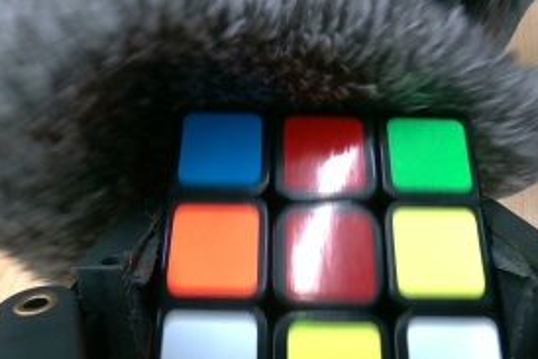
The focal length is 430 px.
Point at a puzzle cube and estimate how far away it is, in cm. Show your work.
Position in the image: (324, 267)
Edge pixels: (161, 272), (493, 276)
Apparent span = sqrt((493 - 161)^2 + (276 - 272)^2) = 332 px
Real span: about 6.2 cm
Distance = focal length * real span / apparent span = 430 * 6.2 / 332 = 8.0 cm
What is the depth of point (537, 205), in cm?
20.5
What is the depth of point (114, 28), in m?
0.075
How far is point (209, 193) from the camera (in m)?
0.085
